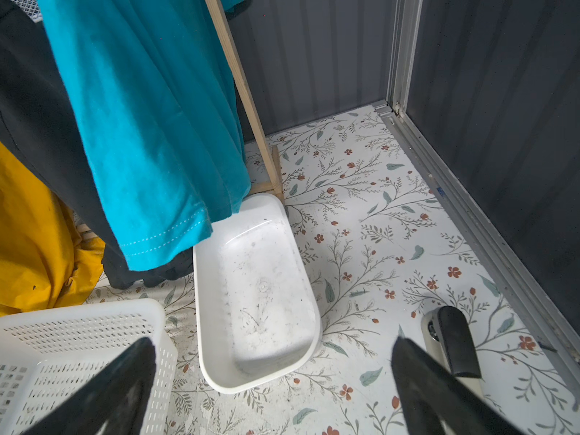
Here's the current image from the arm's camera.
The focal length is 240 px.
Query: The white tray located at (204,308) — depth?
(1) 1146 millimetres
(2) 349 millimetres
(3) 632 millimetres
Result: 2
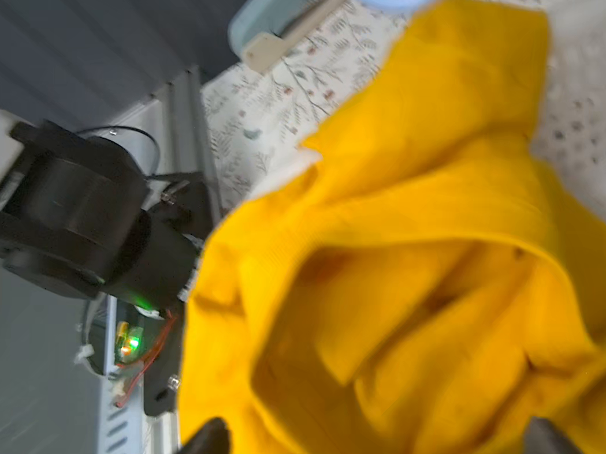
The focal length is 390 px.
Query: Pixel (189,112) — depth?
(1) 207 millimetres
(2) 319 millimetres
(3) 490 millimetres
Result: 3
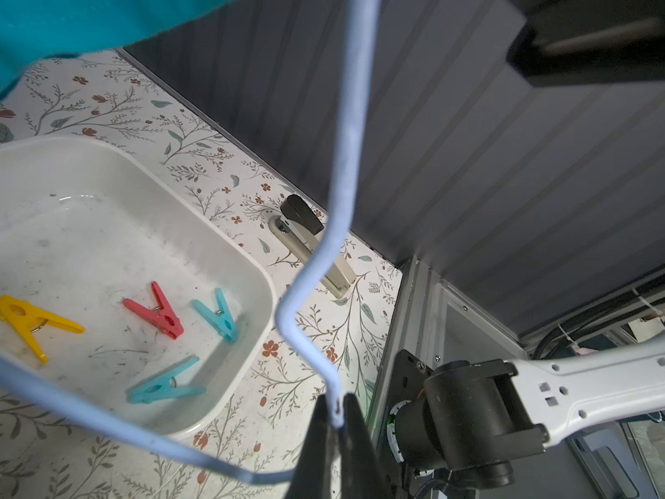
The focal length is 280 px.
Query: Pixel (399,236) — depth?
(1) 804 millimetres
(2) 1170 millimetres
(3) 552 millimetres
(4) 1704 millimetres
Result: 3
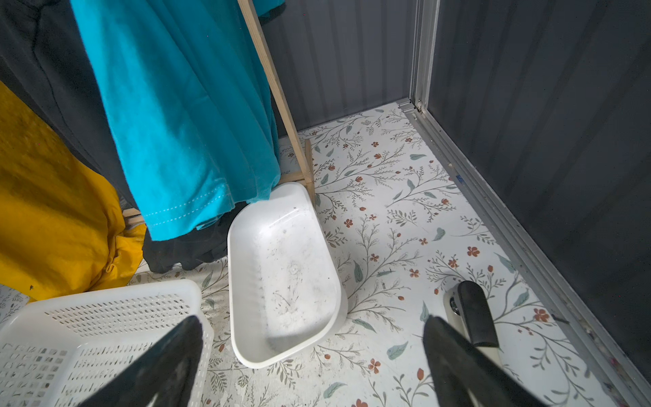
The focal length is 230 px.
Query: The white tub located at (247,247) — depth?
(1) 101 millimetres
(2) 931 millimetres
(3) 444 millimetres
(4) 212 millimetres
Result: 3
